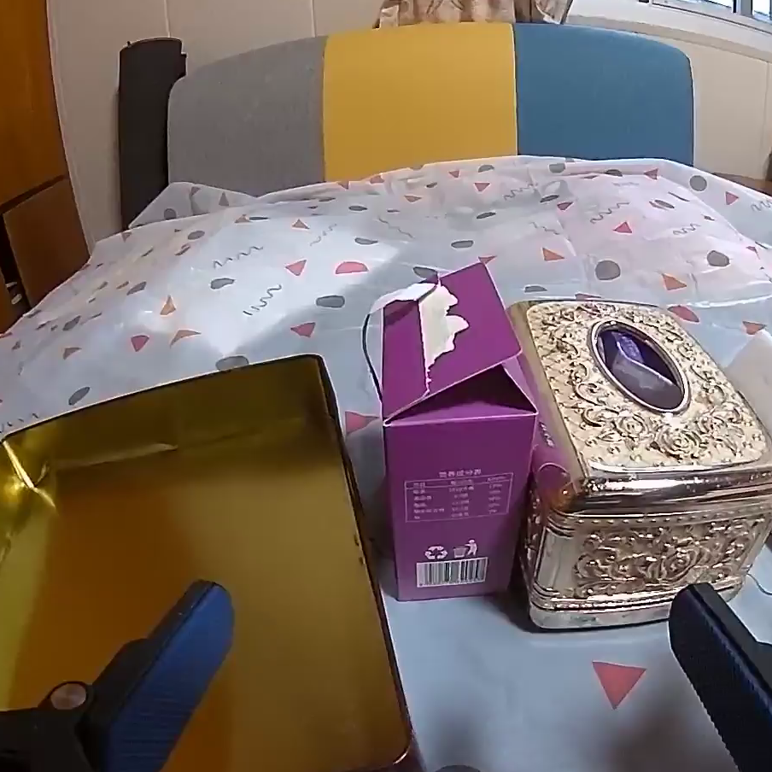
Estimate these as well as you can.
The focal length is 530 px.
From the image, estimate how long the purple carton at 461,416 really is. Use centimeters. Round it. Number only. 16
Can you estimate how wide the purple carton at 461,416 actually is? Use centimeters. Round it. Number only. 6
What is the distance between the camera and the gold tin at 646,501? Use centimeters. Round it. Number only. 20
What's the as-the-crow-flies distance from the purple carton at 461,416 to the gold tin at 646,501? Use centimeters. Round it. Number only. 8
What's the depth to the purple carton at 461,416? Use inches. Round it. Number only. 8
